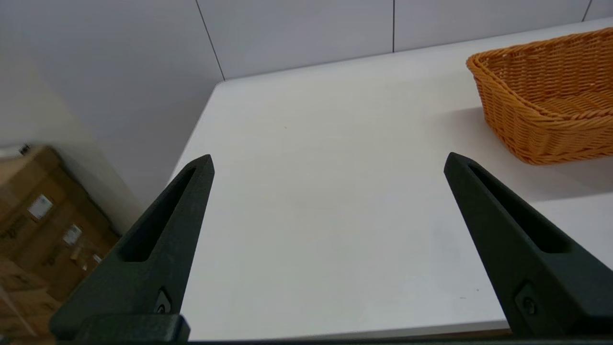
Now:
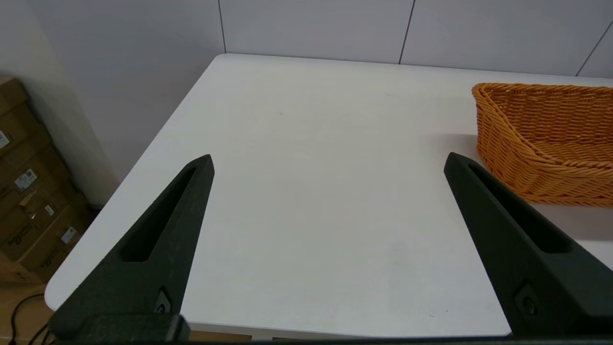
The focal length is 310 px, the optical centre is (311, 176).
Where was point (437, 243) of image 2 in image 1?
[457, 224]
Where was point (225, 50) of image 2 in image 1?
[223, 77]
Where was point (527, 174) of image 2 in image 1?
[537, 136]
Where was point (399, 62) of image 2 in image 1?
[393, 50]
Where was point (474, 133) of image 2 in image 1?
[479, 105]
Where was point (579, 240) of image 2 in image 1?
[611, 193]
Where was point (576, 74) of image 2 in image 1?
[582, 18]
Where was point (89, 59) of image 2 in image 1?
[105, 114]
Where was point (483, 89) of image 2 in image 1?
[478, 59]
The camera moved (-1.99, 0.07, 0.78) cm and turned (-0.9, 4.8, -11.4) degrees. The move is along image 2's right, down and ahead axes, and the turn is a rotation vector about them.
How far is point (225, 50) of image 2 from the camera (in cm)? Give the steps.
Same point in image 1: (223, 77)
Lens distortion: small
With the camera's turn undone = (223, 77) rotated by (0.9, -4.8, 11.4) degrees = (217, 50)
Parallax in x = 217 − 225 = -8 px, too small to triangulate
Depth ≈ 69.5 cm
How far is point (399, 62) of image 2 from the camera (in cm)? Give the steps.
Same point in image 1: (393, 50)
Lens distortion: small
With the camera's turn undone = (393, 50) rotated by (0.9, -4.8, 11.4) degrees = (390, 63)
Parallax in x = 390 − 399 = -9 px, too small to triangulate
Depth ≈ 69.3 cm
